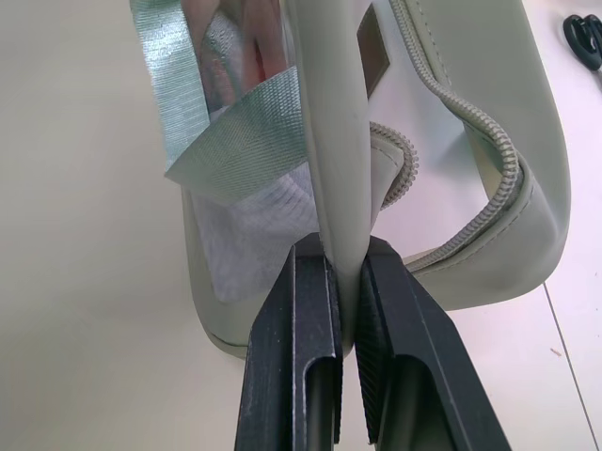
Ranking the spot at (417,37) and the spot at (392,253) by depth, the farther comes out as the spot at (417,37).
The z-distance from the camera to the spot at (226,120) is 3.8 inches.
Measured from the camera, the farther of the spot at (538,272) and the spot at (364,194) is the spot at (538,272).
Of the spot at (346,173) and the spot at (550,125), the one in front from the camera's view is the spot at (346,173).
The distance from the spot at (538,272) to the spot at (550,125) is 1.7 inches.
